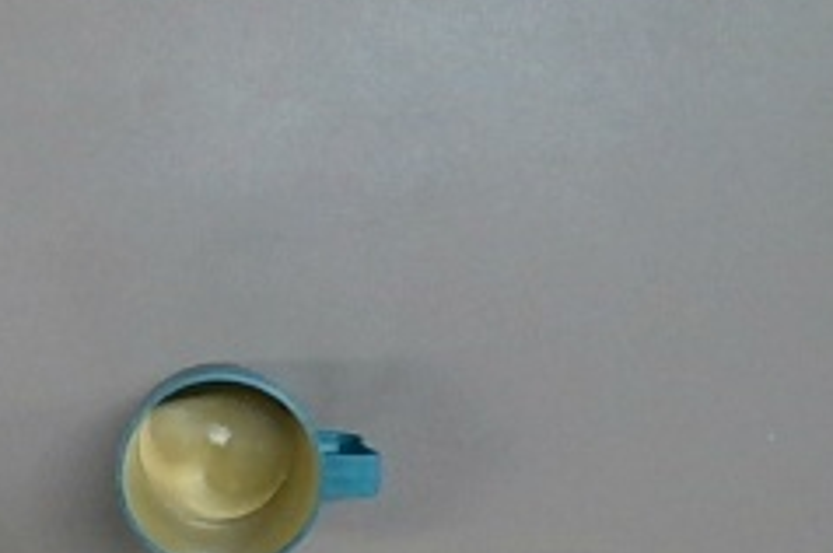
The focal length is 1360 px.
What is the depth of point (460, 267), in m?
0.616
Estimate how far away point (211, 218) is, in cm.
61.3
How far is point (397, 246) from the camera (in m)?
0.615
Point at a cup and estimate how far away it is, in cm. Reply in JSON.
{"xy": [225, 467], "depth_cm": 61.9}
